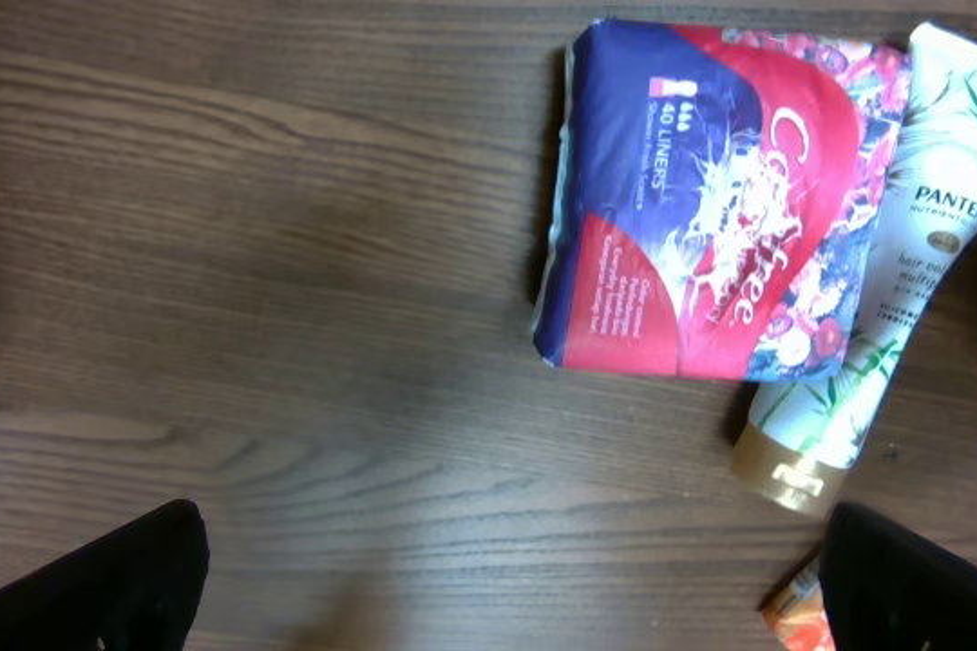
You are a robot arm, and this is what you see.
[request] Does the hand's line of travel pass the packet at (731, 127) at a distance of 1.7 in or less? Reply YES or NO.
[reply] NO
